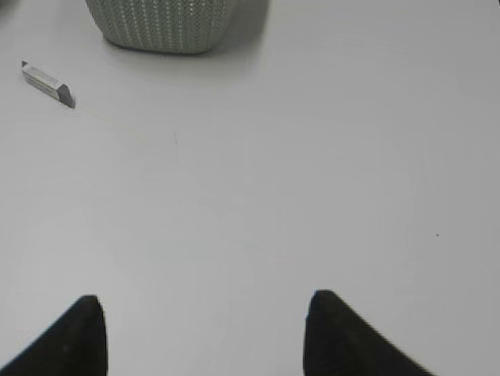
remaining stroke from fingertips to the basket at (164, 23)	37.8 centimeters
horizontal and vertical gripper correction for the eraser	13.4 centimeters to the left; 0.5 centimeters up
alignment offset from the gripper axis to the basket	3.2 centimeters to the left; 5.4 centimeters up
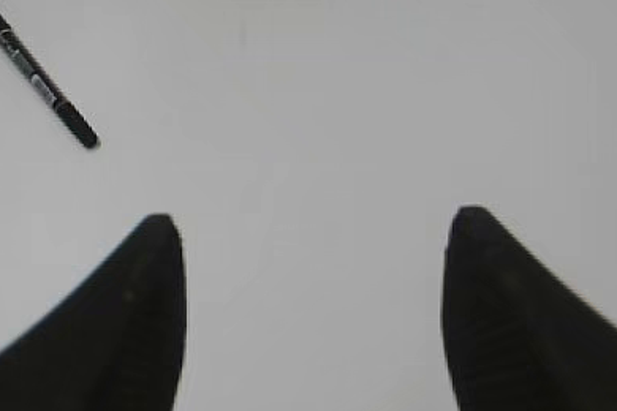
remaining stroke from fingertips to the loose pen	29.0 centimeters
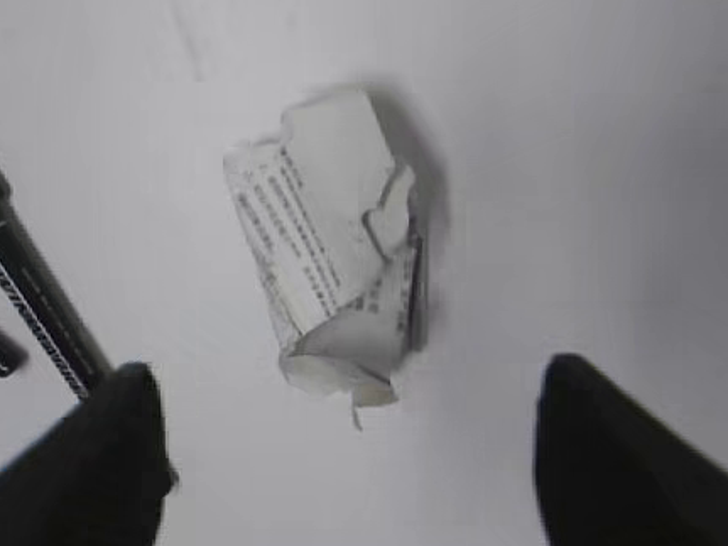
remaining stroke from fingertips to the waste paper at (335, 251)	10.2 centimeters
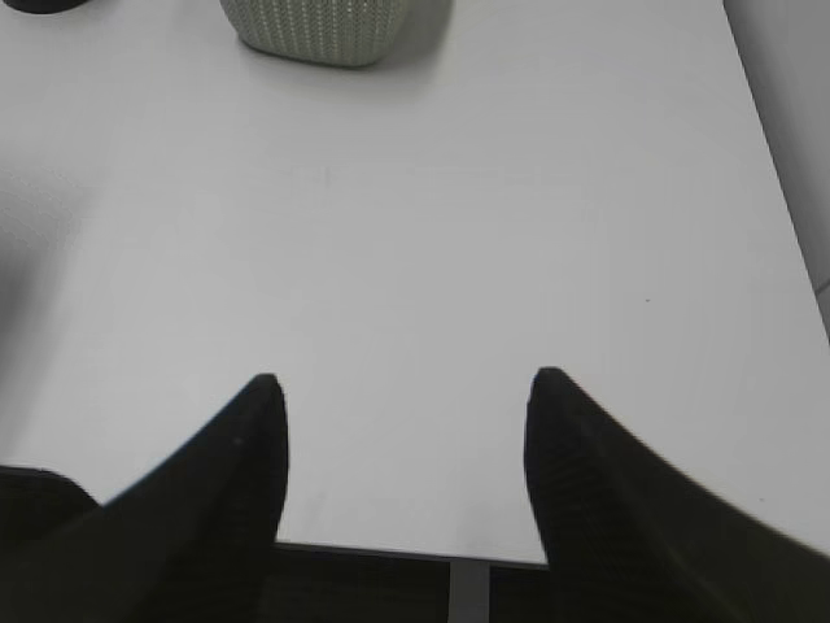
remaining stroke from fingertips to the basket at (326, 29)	38.0 centimeters
